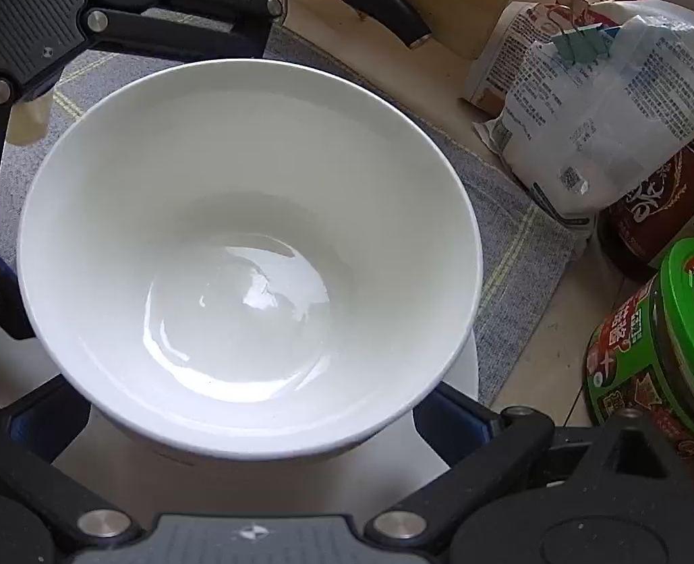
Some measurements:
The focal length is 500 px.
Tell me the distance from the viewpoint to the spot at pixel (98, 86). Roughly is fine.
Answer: 28 centimeters from the camera.
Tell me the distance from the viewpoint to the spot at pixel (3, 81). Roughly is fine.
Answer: 11 centimeters from the camera.
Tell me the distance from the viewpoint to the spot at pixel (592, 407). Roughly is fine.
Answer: 23 centimeters from the camera.
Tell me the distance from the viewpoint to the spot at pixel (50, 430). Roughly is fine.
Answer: 10 centimeters from the camera.
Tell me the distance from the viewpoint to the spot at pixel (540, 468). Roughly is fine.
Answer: 9 centimeters from the camera.
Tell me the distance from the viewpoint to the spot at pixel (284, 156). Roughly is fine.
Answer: 14 centimeters from the camera.
